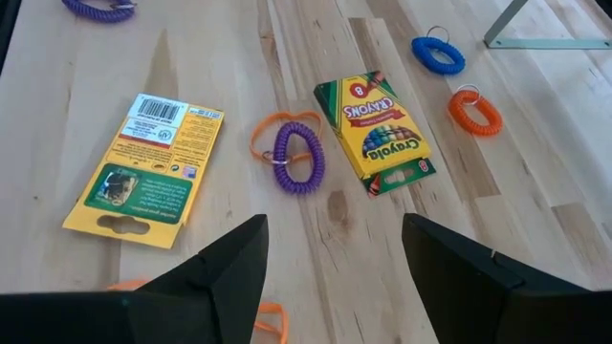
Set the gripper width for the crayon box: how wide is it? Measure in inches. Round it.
about 3 inches
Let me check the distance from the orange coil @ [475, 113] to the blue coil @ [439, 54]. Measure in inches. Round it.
about 3 inches
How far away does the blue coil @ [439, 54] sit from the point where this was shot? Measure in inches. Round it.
about 14 inches
